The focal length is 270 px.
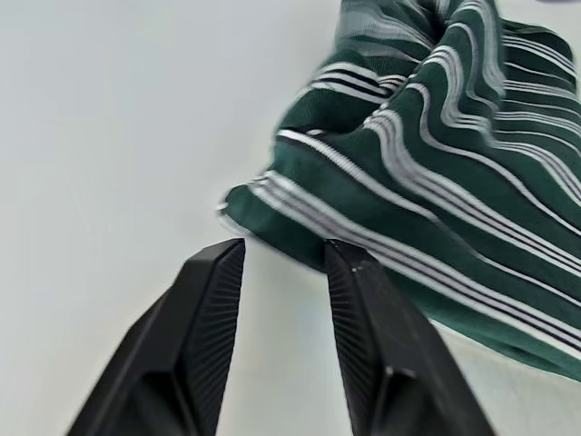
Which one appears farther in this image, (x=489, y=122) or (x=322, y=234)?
(x=489, y=122)

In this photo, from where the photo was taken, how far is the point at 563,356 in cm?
11.6

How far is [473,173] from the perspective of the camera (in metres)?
0.12

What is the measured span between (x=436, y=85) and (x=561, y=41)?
6.48 inches

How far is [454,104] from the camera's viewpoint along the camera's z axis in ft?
0.41

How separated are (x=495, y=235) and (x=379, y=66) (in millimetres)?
93

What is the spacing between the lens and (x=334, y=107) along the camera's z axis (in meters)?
0.12

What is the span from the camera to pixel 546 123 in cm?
15.5

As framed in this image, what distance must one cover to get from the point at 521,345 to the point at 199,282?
13.3 centimetres

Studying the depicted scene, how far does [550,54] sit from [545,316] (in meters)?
0.18

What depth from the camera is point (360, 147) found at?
101 mm

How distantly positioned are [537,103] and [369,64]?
4.57 inches

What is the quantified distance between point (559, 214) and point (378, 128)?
10.7 centimetres

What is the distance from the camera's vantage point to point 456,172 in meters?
0.12

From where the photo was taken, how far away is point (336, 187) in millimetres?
99

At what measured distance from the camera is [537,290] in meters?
0.12

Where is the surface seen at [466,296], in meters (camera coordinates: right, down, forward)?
(0.070, 0.026, 0.111)

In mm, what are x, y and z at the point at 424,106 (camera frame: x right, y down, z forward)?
(56, -53, 116)

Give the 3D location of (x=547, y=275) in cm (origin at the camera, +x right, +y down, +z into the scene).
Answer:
(11.5, 1.9, 12.3)
